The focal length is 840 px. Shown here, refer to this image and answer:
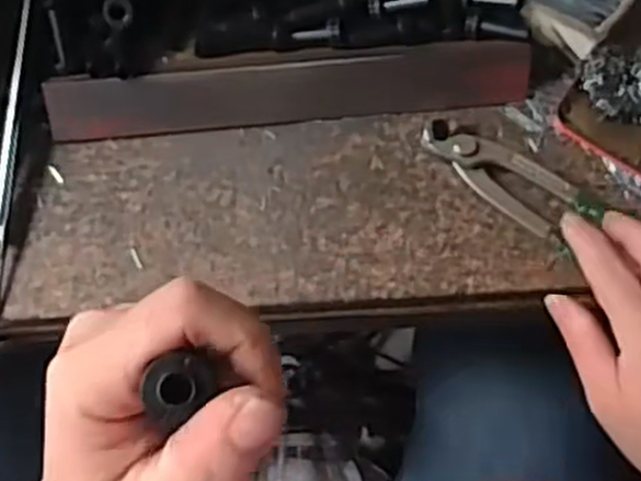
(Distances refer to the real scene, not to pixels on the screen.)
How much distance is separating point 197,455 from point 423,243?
299 millimetres

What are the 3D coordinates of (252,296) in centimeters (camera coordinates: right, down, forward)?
(-3.9, 3.2, 48.1)

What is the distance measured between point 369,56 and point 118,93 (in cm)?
15.1

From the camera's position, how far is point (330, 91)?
0.512 metres

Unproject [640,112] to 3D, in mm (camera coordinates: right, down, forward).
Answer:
(191, -76, 504)

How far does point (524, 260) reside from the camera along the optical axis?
0.489 m

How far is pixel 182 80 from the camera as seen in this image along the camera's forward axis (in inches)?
19.47

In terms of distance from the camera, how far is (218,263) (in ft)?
1.597

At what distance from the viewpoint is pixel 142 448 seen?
230 mm

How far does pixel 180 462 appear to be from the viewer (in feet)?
0.706

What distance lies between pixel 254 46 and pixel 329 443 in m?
0.776

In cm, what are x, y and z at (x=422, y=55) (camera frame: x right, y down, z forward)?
(6.2, -11.3, 51.5)

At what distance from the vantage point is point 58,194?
1.638ft

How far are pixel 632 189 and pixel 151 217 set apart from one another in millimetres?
286

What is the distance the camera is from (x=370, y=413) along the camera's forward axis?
1197mm

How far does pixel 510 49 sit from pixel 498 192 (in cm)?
8.7

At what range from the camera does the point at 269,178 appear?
19.87 inches

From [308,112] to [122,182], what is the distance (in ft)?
0.391
